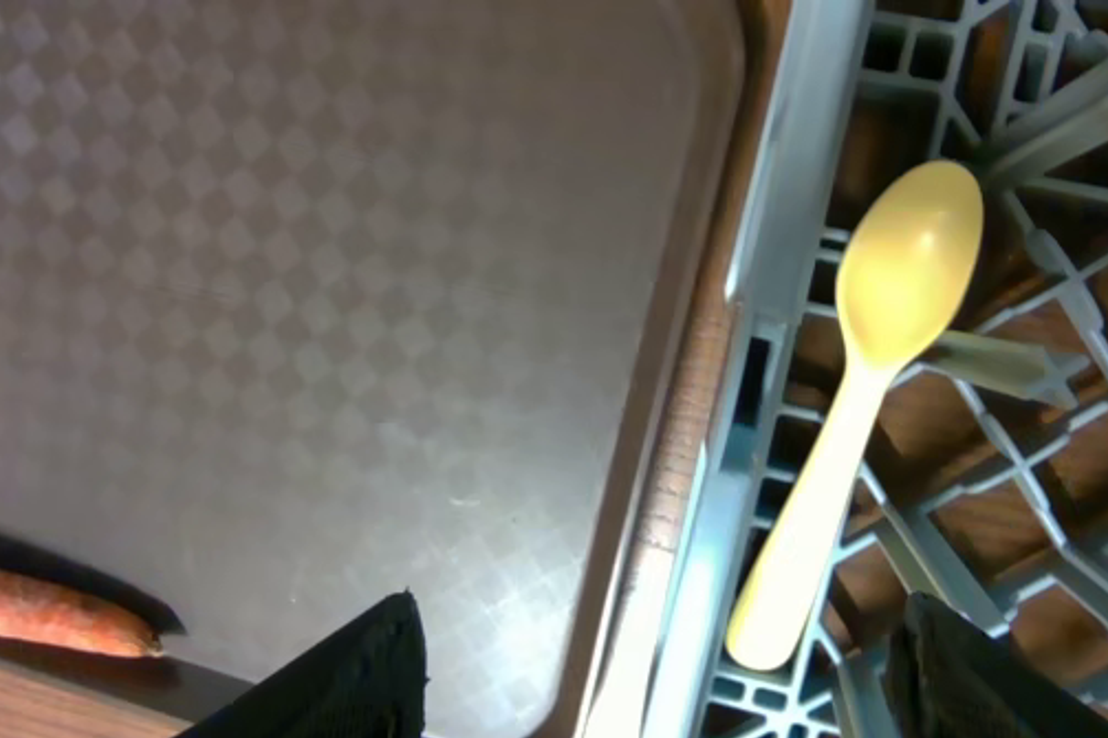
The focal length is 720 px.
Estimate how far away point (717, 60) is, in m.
0.218
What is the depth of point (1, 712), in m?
0.288
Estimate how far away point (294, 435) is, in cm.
25.3
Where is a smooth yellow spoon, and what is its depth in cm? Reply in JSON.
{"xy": [908, 261], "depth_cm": 17.9}
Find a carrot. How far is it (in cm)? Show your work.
Location: (12, 606)
Edge pixels: (49, 644), (59, 587)
Size in pixels = sqrt((59 - 49)^2 + (644 - 587)^2) = 58 px
Actual size: about 2.0 cm
Distance = focal length * actual size / size in pixels = 720 * 2.0 / 58 = 24.8 cm
